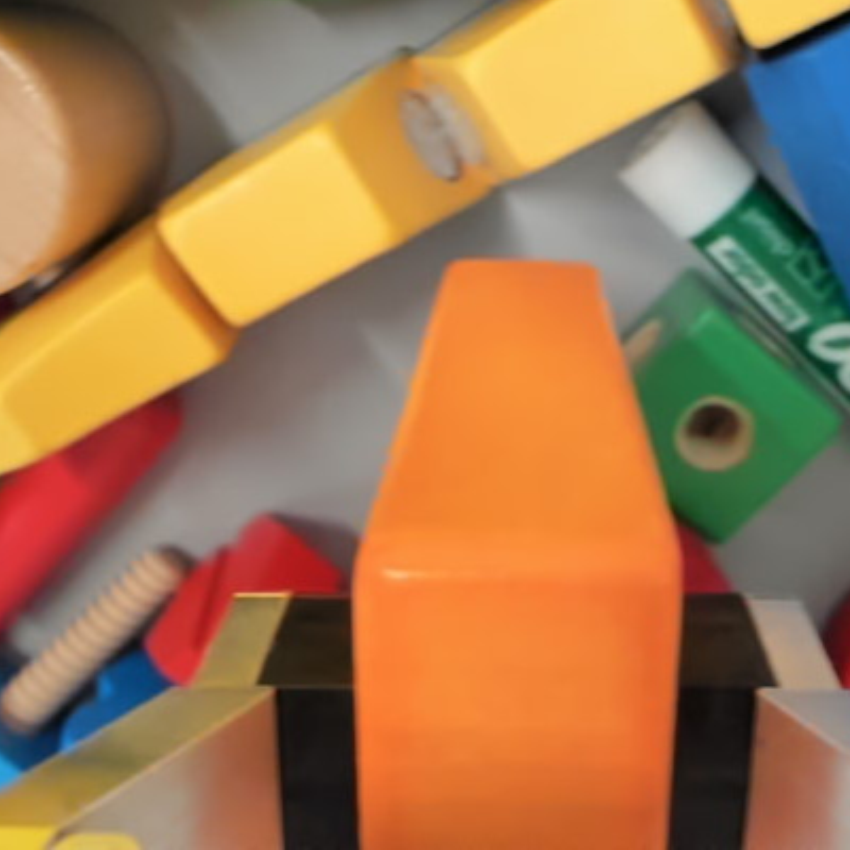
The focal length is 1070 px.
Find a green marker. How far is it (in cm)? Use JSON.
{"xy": [687, 175], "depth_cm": 18.2}
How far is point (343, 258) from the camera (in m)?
0.156
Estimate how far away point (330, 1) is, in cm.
18.8
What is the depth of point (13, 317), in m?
0.178
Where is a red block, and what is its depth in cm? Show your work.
Pixel: (268, 562)
Endpoints: (145, 648), (308, 549)
Size in the image = √((308 - 145)² + (648 - 549)²) = 191 px
True size ≈ 3.4 cm
Distance from the camera = focal length × true size / size in the image = 1070 × 3.4 / 191 = 19.0 cm
